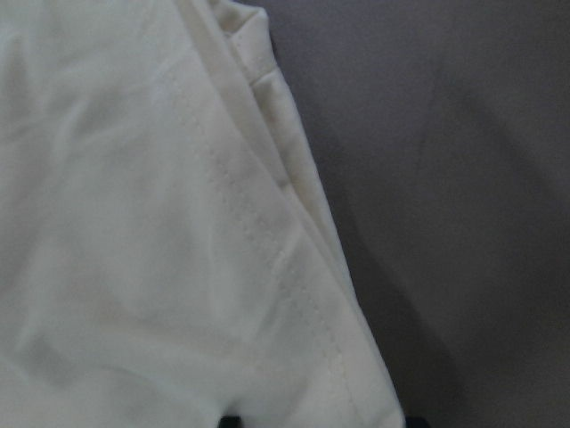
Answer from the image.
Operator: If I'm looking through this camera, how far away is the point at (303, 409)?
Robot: 135 millimetres
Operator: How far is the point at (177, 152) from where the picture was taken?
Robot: 149 millimetres
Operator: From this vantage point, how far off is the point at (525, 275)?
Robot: 140 millimetres
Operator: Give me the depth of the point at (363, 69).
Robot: 147 millimetres
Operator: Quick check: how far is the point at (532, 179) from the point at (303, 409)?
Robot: 109 millimetres
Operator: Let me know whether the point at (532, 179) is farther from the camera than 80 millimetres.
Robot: yes
